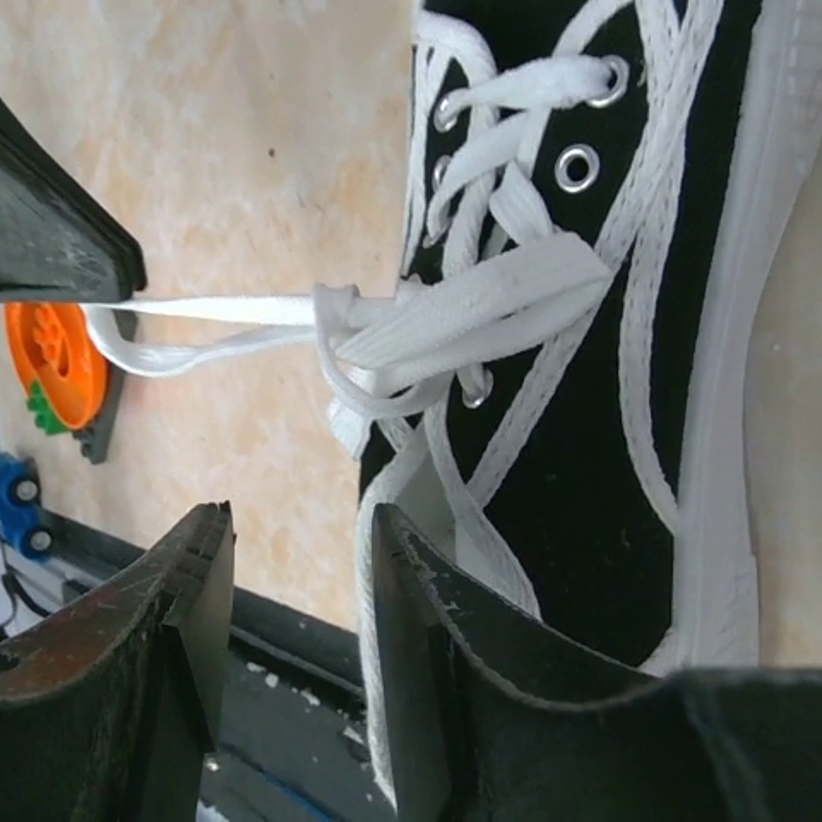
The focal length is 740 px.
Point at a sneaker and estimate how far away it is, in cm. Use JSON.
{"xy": [536, 377], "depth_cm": 13.6}
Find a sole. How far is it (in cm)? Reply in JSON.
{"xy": [723, 625], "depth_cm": 16.1}
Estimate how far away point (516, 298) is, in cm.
12.9
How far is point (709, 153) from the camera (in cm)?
12.8
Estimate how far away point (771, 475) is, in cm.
17.0
